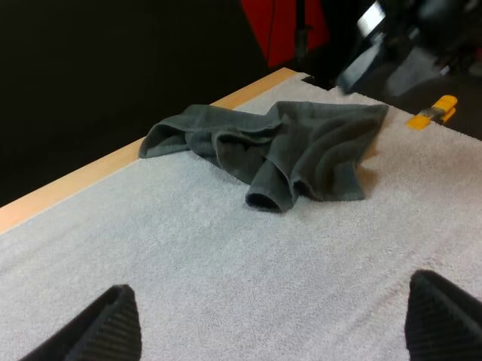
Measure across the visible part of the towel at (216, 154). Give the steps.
Physical size ≈ 32.1 cm
Opposite edges: (139, 152), (360, 159)
Size in pixels = √((360 − 139)² + (159 − 152)²) = 221 px
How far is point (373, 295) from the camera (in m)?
0.455
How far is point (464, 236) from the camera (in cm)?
49.9
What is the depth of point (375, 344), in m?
0.407
